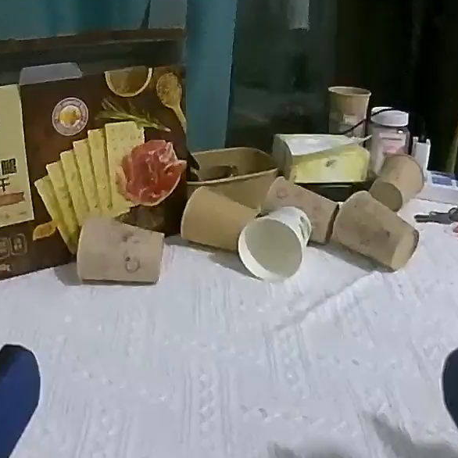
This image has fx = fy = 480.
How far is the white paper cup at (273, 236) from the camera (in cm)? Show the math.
Actual size: about 7.2 cm
Edges: (264, 215), (291, 275)
Size in pixels = sqrt((291 - 264)^2 + (275 - 215)^2) = 66 px
Distance = focal length * actual size / size in pixels = 480 * 7.2 / 66 = 52.4 cm
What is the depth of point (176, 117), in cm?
55.7
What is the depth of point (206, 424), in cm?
33.5
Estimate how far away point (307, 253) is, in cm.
57.7
